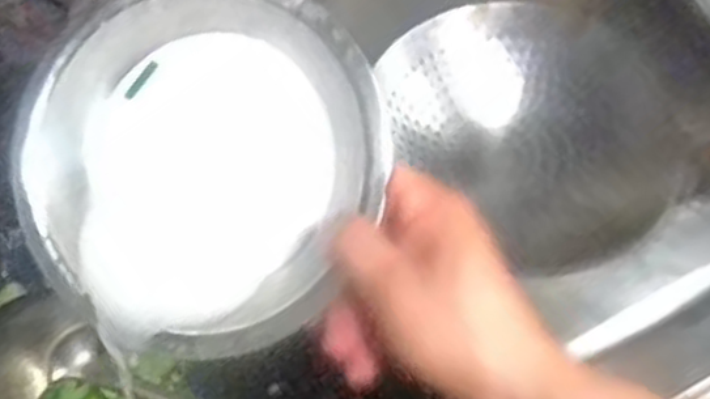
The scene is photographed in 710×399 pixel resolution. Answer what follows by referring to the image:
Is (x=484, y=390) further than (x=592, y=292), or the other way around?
(x=592, y=292)

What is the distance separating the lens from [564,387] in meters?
0.41

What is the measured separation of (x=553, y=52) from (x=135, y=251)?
1.949 ft

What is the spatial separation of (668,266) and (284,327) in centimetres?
58.4

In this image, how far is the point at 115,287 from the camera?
478 mm

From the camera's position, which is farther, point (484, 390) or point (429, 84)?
point (429, 84)

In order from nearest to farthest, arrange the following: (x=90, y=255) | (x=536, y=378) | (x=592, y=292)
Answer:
(x=536, y=378)
(x=90, y=255)
(x=592, y=292)

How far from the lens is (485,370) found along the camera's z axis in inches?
16.11

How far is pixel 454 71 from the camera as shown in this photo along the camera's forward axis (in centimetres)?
95.9

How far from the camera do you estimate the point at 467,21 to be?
0.96 meters

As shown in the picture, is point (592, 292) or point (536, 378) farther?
point (592, 292)

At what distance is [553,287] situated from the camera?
3.140 ft

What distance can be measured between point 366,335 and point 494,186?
21.13 inches

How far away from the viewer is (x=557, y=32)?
960 mm

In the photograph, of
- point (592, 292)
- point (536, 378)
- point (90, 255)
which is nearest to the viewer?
point (536, 378)

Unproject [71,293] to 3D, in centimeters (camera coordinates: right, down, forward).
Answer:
(-14.8, 5.0, 47.3)

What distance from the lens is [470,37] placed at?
956 millimetres

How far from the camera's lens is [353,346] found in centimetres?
45.0

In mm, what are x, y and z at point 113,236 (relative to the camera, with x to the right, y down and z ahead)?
(-128, 20, 480)

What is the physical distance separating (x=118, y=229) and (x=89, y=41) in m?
0.10

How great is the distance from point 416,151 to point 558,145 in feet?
0.45

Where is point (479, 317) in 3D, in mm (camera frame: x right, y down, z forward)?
(52, 51, 421)
